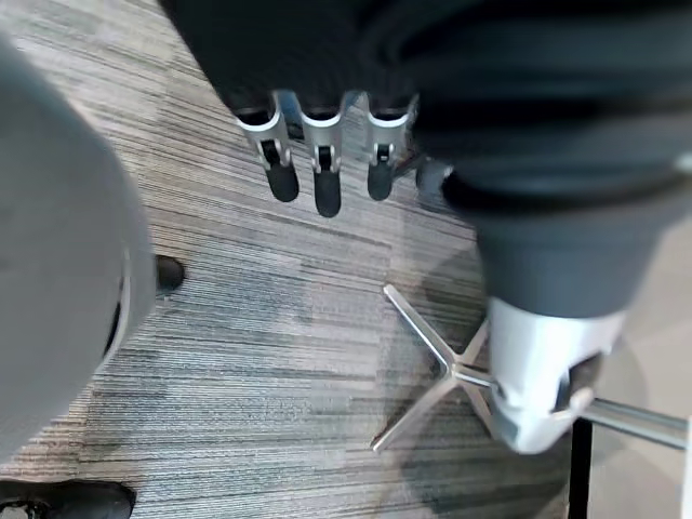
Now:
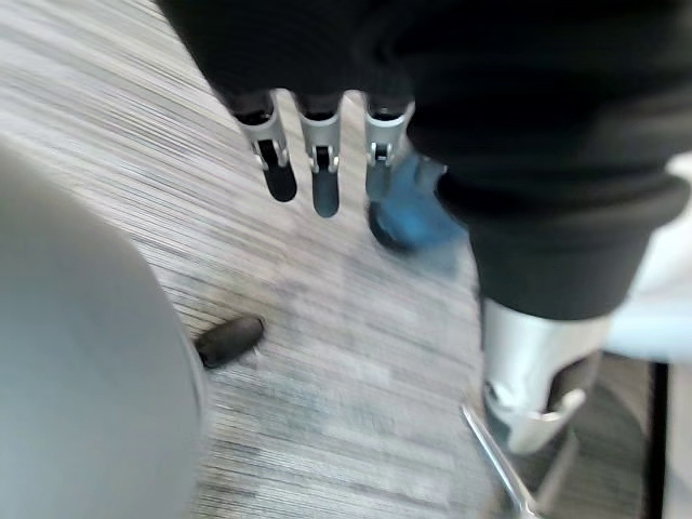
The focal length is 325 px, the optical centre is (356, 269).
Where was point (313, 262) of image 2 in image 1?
[194, 158]
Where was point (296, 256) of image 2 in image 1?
[172, 152]
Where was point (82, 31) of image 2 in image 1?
out of view
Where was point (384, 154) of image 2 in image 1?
on the gripper
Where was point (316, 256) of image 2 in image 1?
[197, 151]
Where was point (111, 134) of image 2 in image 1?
out of view
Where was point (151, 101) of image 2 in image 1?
out of view
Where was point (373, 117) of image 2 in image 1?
on the gripper
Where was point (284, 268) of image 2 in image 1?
[158, 166]
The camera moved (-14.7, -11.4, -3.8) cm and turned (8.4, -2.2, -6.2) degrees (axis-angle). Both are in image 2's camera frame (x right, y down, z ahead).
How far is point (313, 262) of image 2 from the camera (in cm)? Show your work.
Same point in image 1: (194, 158)
Lens distortion: small
With the camera's turn undone = (194, 158) rotated by (-8.4, 2.2, 6.2) degrees = (225, 195)
Shift in x = 225 - 313 = -88 px
Pixels from centre = 225 - 356 = -131 px
Depth = (focal length * move right - pixels from centre * move ahead) / shift = (325 * (-14.7) - (-131) * (-3.8)) / (-88) = (-4777.5 - 497.8) / (-88) = -5275.3 / (-88) = 59.9 cm
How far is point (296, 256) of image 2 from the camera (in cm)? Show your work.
Same point in image 1: (172, 152)
Lens distortion: small
With the camera's turn undone = (172, 152) rotated by (-8.4, 2.2, 6.2) degrees = (206, 188)
Shift in x = 206 - 296 = -90 px
Pixels from centre = 206 - 356 = -150 px
Depth = (focal length * move right - pixels from centre * move ahead) / shift = (325 * (-14.7) - (-150) * (-3.8)) / (-90) = (-4777.5 - 570) / (-90) = -5347.5 / (-90) = 59.4 cm
